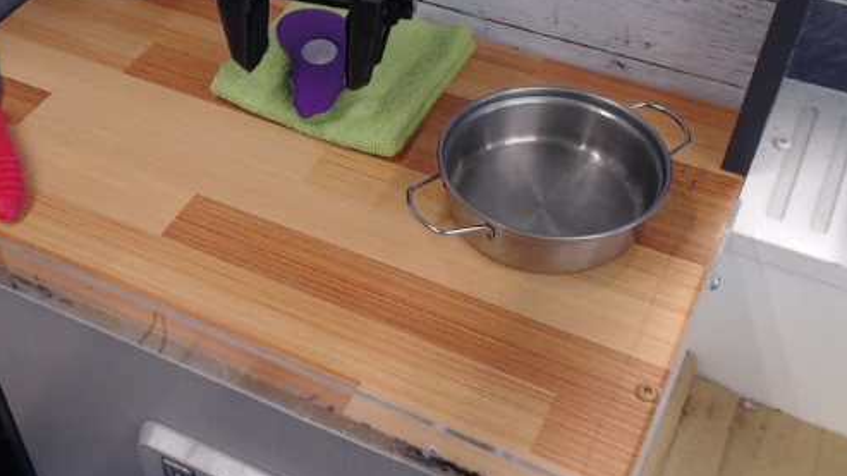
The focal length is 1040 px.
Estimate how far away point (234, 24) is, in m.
0.487
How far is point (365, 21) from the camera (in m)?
0.462
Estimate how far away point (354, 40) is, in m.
0.470
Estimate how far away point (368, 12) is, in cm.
45.9
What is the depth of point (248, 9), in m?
0.485
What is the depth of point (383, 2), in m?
0.456
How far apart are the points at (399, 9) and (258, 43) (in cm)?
8.0
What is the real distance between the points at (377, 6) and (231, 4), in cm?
7.0
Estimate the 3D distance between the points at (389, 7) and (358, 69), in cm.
3.3
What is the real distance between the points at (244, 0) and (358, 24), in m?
0.055
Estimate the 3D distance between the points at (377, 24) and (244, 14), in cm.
6.4
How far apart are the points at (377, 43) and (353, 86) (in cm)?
2.8
